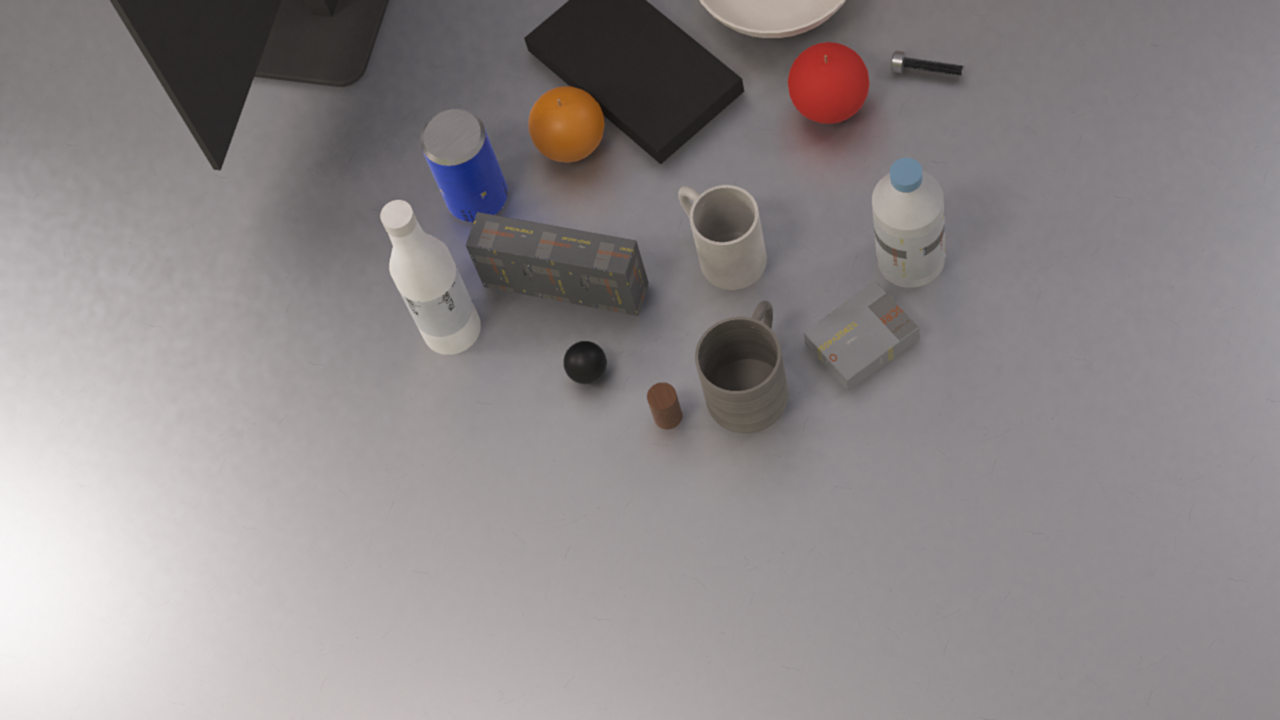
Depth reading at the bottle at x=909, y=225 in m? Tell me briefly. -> 2.00 meters, roughly.
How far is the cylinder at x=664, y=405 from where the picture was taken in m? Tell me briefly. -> About 2.04 meters from the camera.
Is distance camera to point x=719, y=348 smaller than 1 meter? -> no
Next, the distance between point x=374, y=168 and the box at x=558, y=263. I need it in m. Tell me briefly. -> It's about 0.29 meters.
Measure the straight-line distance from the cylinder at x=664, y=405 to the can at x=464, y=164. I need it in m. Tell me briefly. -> Approximately 0.32 meters.
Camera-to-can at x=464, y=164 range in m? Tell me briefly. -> 2.11 meters.
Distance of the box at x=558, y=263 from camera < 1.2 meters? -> no
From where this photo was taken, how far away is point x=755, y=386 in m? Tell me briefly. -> It's 2.08 meters away.
